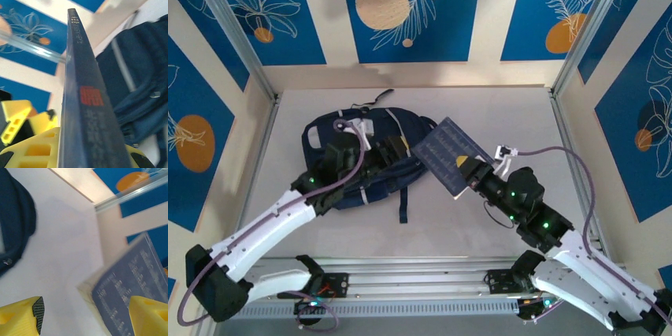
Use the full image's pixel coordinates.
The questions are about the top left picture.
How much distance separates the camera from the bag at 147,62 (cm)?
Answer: Roughly 32.9 centimetres.
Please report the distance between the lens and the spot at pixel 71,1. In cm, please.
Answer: Roughly 61.1 centimetres.
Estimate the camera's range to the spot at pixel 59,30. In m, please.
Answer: Approximately 0.764 metres.
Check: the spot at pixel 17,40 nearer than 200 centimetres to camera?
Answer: Yes.
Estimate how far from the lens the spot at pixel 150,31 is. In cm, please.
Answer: It's 37.5 centimetres away.
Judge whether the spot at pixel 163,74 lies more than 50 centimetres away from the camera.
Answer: No.
